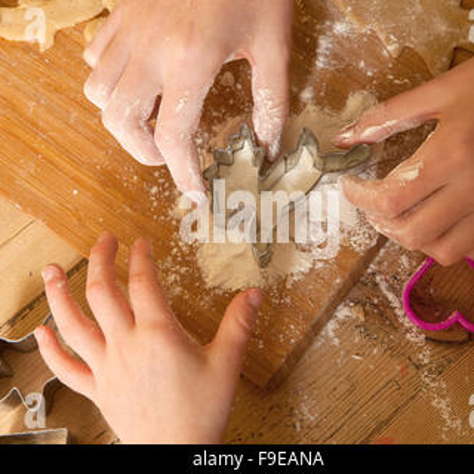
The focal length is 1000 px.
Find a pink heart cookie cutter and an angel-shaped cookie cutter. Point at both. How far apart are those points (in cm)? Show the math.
Pink heart cookie cutter: pixel (458, 316), depth ≈ 53.0 cm
Angel-shaped cookie cutter: pixel (286, 169), depth ≈ 52.6 cm
Gap across the image ≈ 12.0 cm
Depth gap = 53.0 − 52.6 = 0.4 cm
Straight-line distance = √(gap across the image² + depth gap²) = √(12.0² + 0.4²) = 12.0 cm
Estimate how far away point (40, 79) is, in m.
0.55
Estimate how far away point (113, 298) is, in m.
0.51
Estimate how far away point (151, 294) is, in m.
0.51
